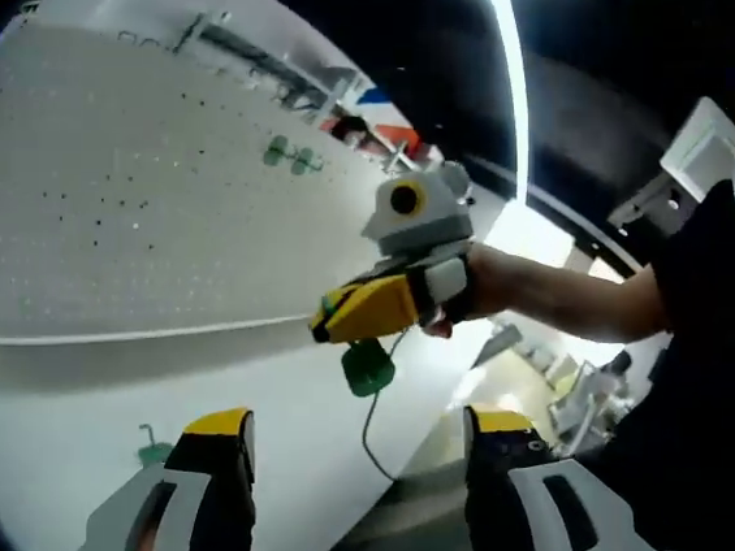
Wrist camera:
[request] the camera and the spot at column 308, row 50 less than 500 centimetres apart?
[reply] Yes.
